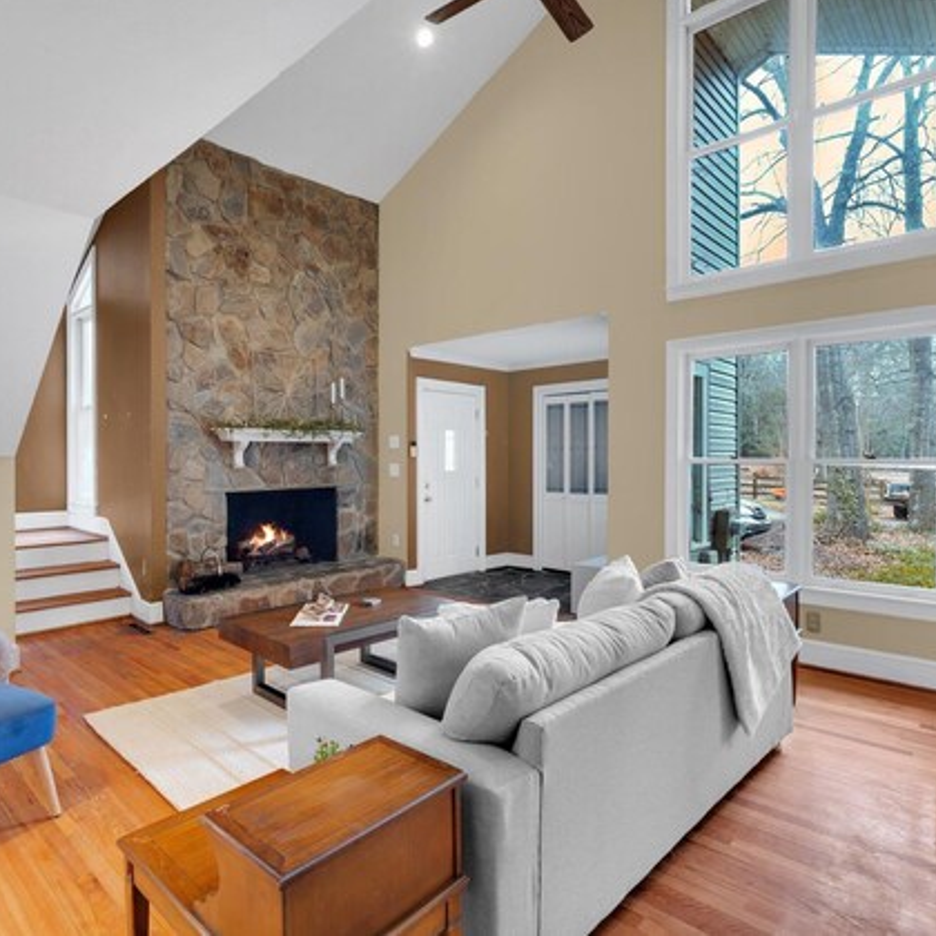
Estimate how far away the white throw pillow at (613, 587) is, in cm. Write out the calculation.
Edge pixels: (574, 611), (644, 587)
Physical size ≈ 27.7 cm
Size in the image = √((644 - 574)² + (611 - 587)²) = 74 px
Focal length ≈ 660 px
Depth = focal length × physical size / size in the image = 660 × 27.7 / 74 = 247.1 cm
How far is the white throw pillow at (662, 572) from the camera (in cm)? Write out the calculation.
Edge pixels: (641, 580), (688, 565)
Physical size ≈ 20.3 cm
Size in the image = √((688 - 641)² + (580 - 565)²) = 49 px
Depth = focal length × physical size / size in the image = 660 × 20.3 / 49 = 273.4 cm
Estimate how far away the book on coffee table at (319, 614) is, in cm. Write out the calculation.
Edge pixels: (294, 616), (345, 615)
Physical size ≈ 27.4 cm
Size in the image = √((345 - 294)² + (616 - 615)²) = 51 px
Depth = focal length × physical size / size in the image = 660 × 27.4 / 51 = 354.6 cm
